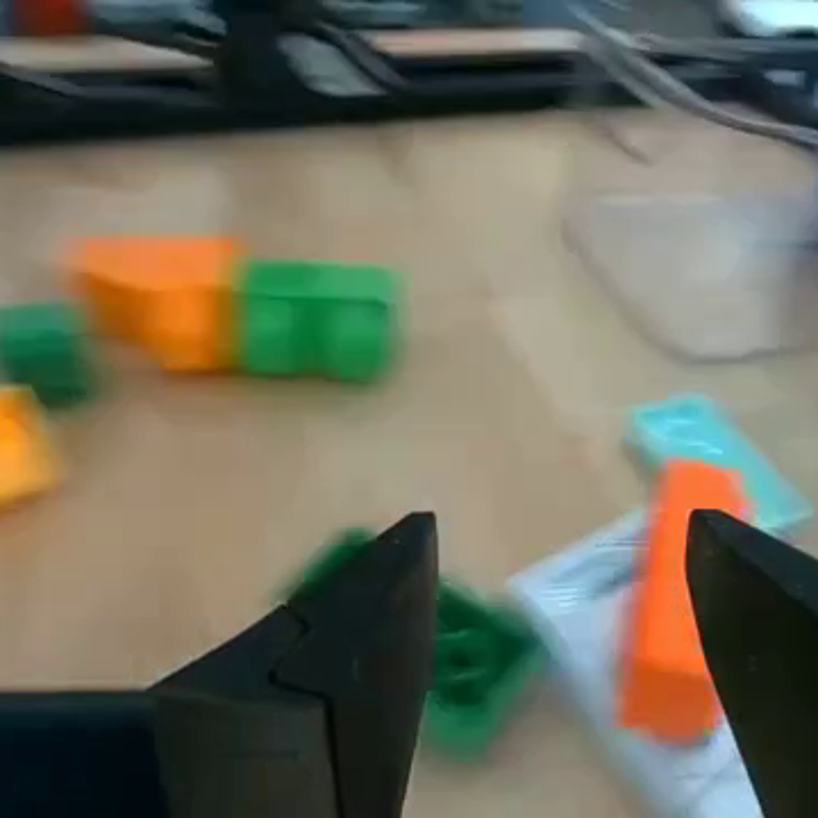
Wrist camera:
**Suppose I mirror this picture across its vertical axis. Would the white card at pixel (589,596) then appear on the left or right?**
left

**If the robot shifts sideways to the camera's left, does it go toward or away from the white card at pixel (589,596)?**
away from

